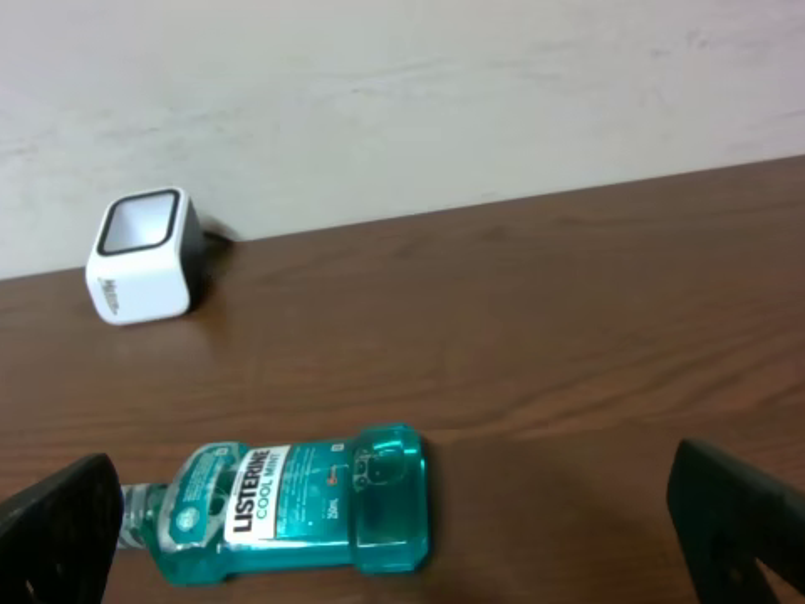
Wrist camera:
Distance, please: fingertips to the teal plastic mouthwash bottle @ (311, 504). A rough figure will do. roughly 17 cm
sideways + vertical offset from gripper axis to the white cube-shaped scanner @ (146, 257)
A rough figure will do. left: 21 cm, down: 9 cm
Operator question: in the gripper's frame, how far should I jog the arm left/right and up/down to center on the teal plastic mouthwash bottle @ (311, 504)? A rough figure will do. left: 3 cm, down: 12 cm
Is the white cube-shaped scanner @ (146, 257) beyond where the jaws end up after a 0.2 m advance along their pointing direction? yes
